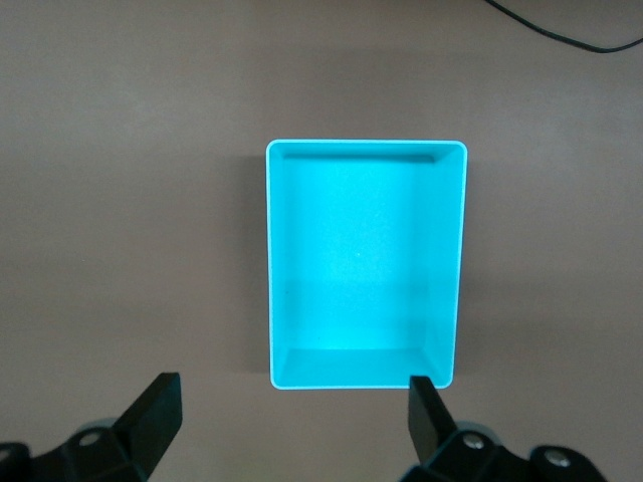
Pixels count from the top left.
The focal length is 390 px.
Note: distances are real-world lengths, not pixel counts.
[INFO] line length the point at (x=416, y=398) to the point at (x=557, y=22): 23.9 in
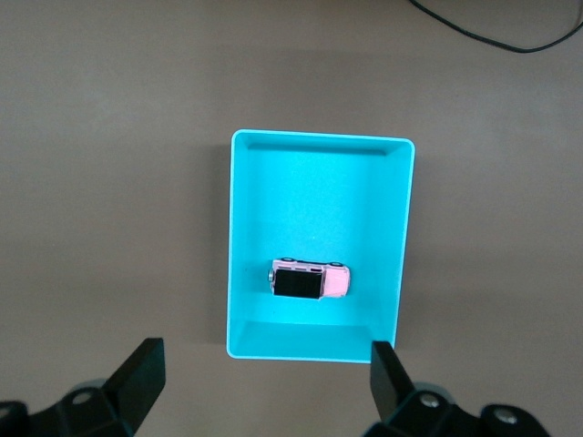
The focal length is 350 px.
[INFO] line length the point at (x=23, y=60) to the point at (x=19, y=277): 13.6 in
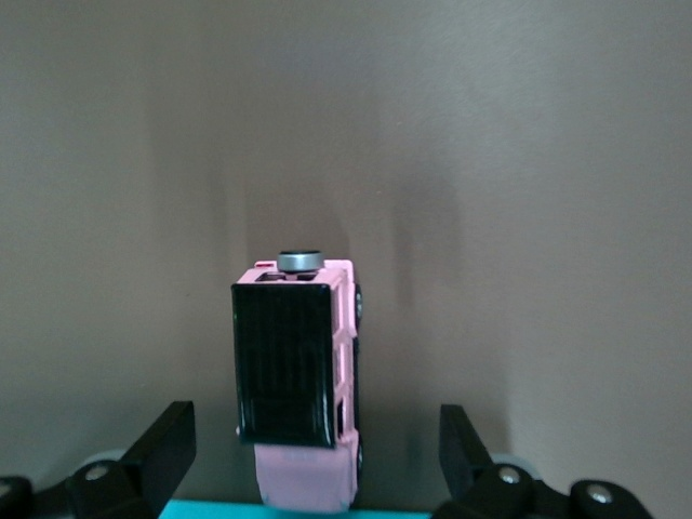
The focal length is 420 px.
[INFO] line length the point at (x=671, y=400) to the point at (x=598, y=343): 1.7 in
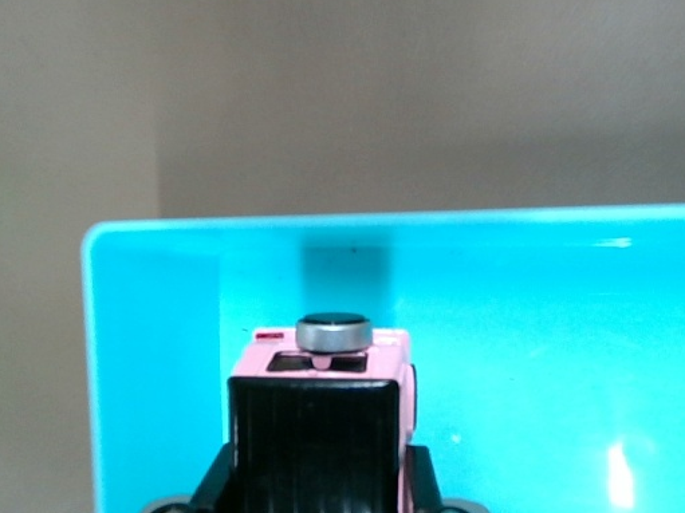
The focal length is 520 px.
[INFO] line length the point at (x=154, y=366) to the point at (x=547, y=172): 9.3 in
